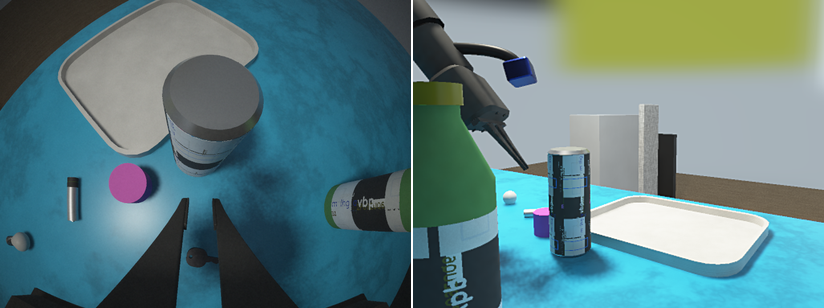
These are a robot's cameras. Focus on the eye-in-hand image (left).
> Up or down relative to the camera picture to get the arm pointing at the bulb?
down
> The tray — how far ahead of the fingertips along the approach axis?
0.181 m
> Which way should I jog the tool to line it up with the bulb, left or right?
left
